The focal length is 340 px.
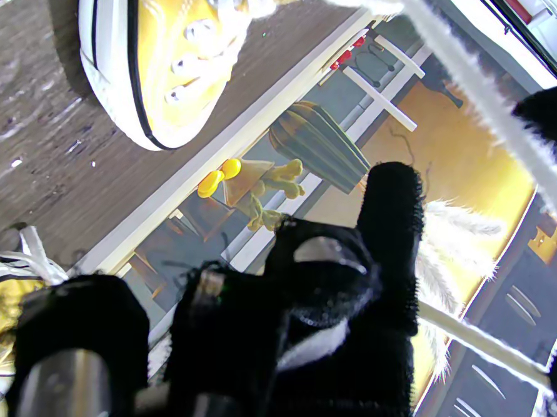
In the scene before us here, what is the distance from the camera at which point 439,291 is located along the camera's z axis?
0.64 m

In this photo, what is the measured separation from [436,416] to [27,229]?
65.4 centimetres

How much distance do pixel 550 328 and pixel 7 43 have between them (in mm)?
891

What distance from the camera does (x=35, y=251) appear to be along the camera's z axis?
0.739 feet

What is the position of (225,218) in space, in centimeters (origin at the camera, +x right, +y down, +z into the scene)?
(-8.5, 1.7, 53.5)

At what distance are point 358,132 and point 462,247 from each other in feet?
0.94

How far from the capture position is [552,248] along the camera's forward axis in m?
0.75

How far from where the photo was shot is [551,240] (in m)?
0.76

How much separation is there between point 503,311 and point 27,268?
75.7 cm

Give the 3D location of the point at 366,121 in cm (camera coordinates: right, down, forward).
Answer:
(16.1, -16.3, 67.6)

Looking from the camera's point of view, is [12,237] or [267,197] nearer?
[12,237]

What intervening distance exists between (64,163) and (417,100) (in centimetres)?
69.1

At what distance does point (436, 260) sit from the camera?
2.149 feet

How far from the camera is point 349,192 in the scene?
0.62 metres

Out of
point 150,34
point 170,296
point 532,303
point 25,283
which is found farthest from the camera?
point 532,303

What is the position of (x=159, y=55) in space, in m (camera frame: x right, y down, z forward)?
(-0.046, -0.059, 0.127)

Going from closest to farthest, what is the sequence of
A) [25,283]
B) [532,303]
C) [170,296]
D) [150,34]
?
1. [150,34]
2. [25,283]
3. [170,296]
4. [532,303]

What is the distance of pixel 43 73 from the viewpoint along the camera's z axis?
0.447 ft

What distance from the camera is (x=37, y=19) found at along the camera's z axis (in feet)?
0.38

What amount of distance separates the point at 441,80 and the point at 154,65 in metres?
0.77

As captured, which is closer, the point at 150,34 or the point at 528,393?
the point at 150,34

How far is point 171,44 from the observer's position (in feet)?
0.41
